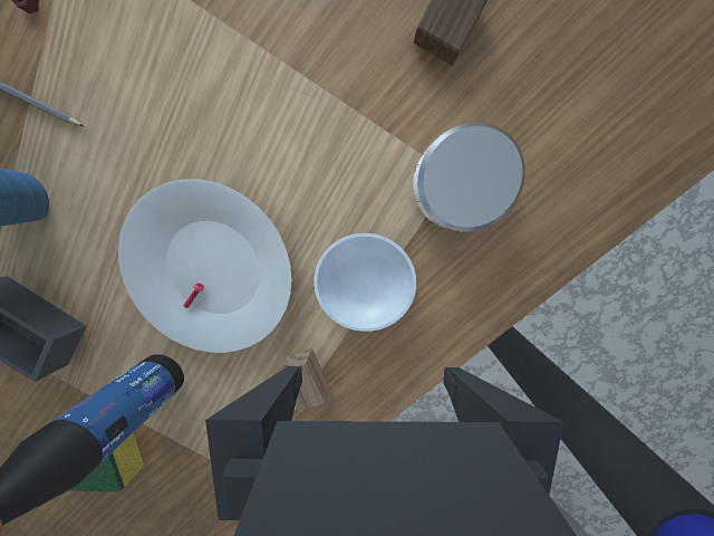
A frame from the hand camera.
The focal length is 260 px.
(1) Compute the depth of the plate at [210, 255] in camera coordinates. No need to be exact. Answer in a sentence.
Solution: The depth is 0.27 m.
(2) I want to know how far the can at [470, 176] is from the camera. No need to be exact. Tell me briefly.
Solution: Close to 0.21 m.
(3) what depth is the bottle at [84, 436] at
No need to be exact. Tell me briefly.
Solution: About 0.21 m.
(4) Roughly how far is the can at [470, 176] from the plate at [210, 255] in the actual scene? No need to be exact. Tell me briefly.
Solution: roughly 0.26 m
(5) Using depth, how far is the bottle at [84, 436] from the bolt at [193, 295]? No need to be exact. Tell me briefly.
Solution: Best guess: 0.14 m.
(6) From where this photo was taken, how far away is the block at [311, 380]? No need to be exact. Answer in a sentence.
Solution: The depth is 0.27 m.
(7) Estimate the camera's range to the spot at [225, 46]. No need to be exact. Tell me briefly.
Solution: About 0.23 m.
